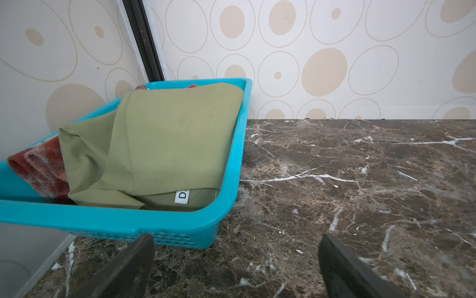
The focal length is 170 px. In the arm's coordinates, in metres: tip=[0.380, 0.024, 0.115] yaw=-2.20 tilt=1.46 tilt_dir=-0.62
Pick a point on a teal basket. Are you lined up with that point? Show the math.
Teal basket: pixel (176, 229)
Spot straight below the gripper: below the image
Offset right in the image ≈ -0.039 m
Offset up in the image ≈ 0.014 m
Image right, in the arm's axes = (cos(yaw), sin(yaw)) = (cos(-2.20), sin(-2.20)) = (-0.589, -0.808)
Image up, in the arm's axes = (-sin(yaw), cos(yaw)) = (0.808, -0.589)
Move = offset right × image right + offset up × image up = -0.039 × (-0.589, -0.808) + 0.014 × (0.808, -0.589) = (0.034, 0.023) m
New position = tip + move = (0.380, 0.024) + (0.034, 0.023) = (0.414, 0.047) m
Length of the move = √(0.034² + 0.023²) = 0.041 m
Lined up (within 0.02 m)? 0.041 ≥ 0.02, so no
